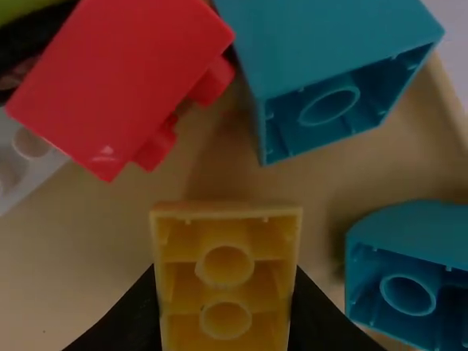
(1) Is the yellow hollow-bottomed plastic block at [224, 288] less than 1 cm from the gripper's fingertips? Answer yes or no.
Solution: no
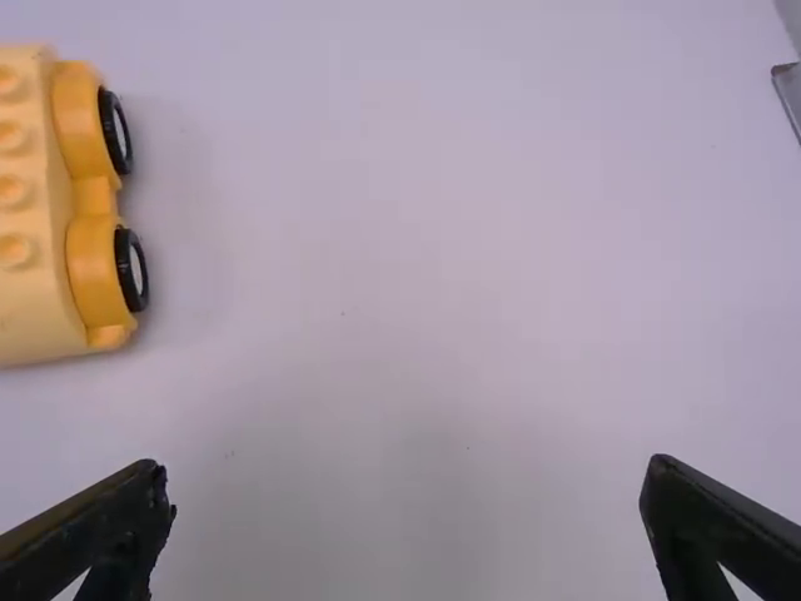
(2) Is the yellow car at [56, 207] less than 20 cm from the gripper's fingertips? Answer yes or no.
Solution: yes
